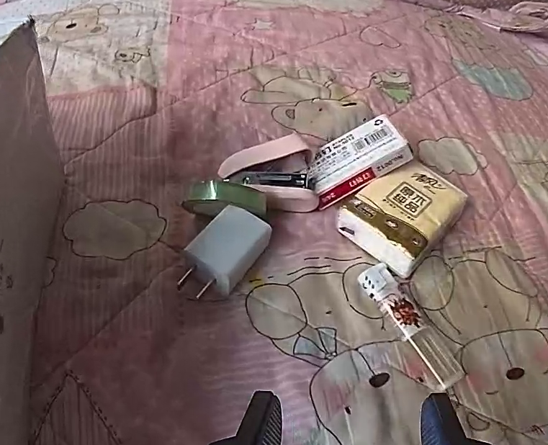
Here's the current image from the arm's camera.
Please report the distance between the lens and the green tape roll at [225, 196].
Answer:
234 mm
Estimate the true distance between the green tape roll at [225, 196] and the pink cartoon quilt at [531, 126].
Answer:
345 mm
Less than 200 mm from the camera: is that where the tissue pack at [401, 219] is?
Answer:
Nope
